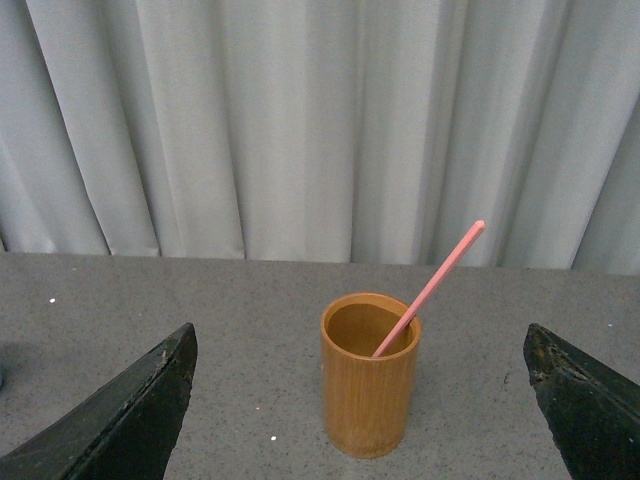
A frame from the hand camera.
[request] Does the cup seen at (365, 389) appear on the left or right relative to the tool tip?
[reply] I'd say right.
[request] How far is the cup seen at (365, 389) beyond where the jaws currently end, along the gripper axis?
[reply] 13.7 cm forward.
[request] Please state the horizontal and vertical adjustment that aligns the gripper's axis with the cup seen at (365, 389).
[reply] The gripper should go 2.7 cm right and 18.5 cm down.
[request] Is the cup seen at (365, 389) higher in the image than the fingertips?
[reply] No.
